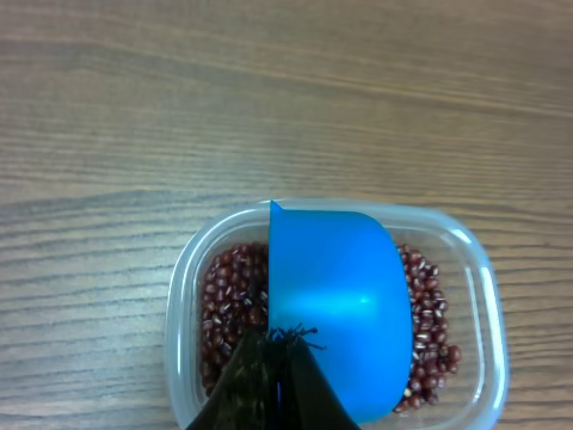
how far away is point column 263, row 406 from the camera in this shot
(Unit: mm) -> About 61 millimetres from the camera.
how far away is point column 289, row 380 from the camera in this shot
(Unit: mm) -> About 70 millimetres from the camera.
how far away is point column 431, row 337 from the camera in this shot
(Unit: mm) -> About 212 millimetres from the camera.
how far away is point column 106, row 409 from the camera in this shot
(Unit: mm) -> About 207 millimetres from the camera.
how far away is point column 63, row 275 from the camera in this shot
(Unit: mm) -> About 218 millimetres from the camera.
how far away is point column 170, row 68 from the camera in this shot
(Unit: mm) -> About 263 millimetres from the camera.
